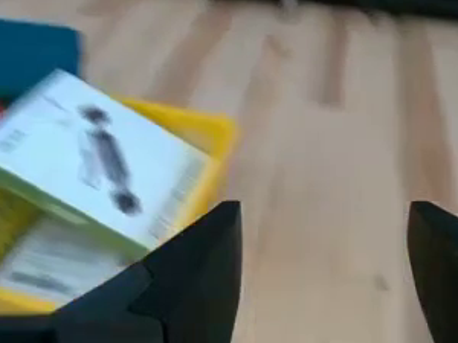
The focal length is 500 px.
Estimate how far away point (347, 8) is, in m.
0.60
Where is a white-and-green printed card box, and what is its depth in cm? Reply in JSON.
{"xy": [69, 150], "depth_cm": 27.0}
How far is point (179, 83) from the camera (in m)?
0.45
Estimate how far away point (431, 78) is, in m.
0.48
